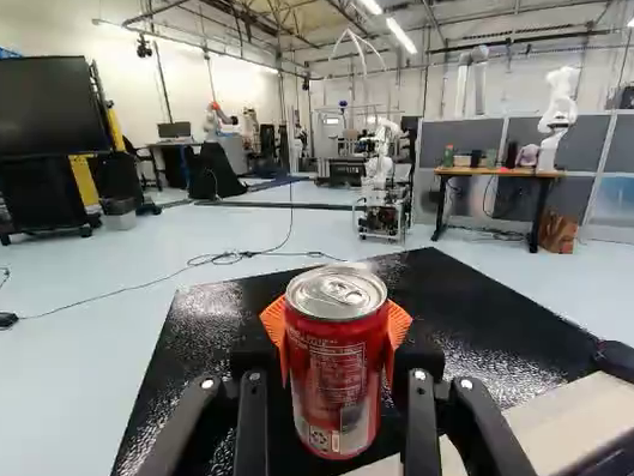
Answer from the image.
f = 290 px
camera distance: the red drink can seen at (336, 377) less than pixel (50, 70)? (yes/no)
yes
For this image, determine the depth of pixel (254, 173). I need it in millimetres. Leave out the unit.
8275
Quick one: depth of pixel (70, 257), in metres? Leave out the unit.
2.94
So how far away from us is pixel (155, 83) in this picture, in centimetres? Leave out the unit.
619
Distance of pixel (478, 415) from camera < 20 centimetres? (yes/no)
yes
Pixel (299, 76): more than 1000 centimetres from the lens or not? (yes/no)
no
